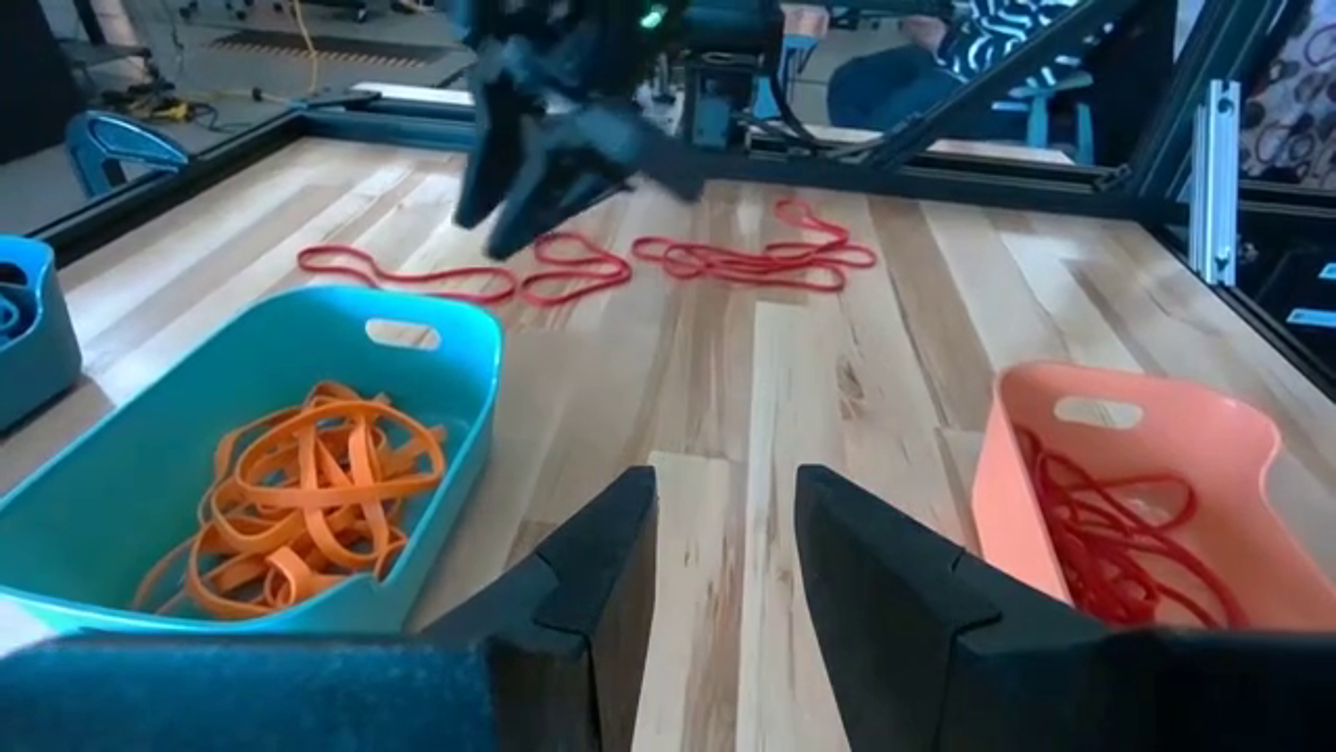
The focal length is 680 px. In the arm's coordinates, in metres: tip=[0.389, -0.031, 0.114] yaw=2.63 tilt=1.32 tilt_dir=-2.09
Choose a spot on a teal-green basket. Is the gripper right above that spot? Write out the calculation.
Teal-green basket: at (428, 379)
Going straight down, the gripper lands: below the image
Offset right in the image ≈ -0.111 m
Offset up in the image ≈ 0.161 m
Image right, in the arm's axes = (cos(yaw), sin(yaw)) = (cos(2.63), sin(2.63)) = (-0.872, 0.490)
Image up, in the arm's axes = (-sin(yaw), cos(yaw)) = (-0.490, -0.872)
Move = offset right × image right + offset up × image up = -0.111 × (-0.872, 0.490) + 0.161 × (-0.490, -0.872) = (0.018, -0.195) m
New position = tip + move = (0.389, -0.031) + (0.018, -0.195) = (0.407, -0.226) m
Length of the move = √(0.018² + (-0.195)²) = 0.196 m
Lined up (within 0.02 m)? 0.196 ≥ 0.02, so no
